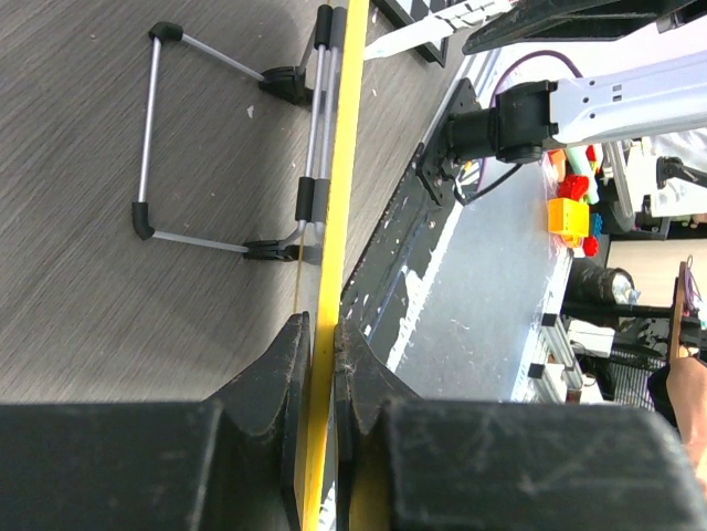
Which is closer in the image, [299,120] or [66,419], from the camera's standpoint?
[66,419]

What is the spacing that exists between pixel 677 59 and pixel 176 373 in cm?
53.0

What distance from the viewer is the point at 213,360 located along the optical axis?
0.367 meters

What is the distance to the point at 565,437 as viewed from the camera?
33 millimetres

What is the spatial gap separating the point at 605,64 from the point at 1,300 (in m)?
0.948

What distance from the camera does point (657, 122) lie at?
48.1cm

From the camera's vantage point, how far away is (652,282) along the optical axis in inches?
143.87

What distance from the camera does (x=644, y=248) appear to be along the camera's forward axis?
3880 millimetres

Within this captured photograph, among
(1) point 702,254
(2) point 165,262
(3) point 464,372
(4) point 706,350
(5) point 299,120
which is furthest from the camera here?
(1) point 702,254

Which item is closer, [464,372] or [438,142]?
[438,142]

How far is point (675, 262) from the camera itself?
12.165 feet

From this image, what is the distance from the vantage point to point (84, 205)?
0.293m

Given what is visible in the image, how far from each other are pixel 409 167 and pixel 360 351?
0.502 meters

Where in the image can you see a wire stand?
(147,144)

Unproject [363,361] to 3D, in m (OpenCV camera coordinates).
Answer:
(0.002, 0.020, 0.102)

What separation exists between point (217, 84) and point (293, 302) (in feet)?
0.637

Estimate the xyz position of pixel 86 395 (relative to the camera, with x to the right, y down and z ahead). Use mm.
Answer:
(-171, 83, 293)

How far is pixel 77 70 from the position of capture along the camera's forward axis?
29.0 centimetres
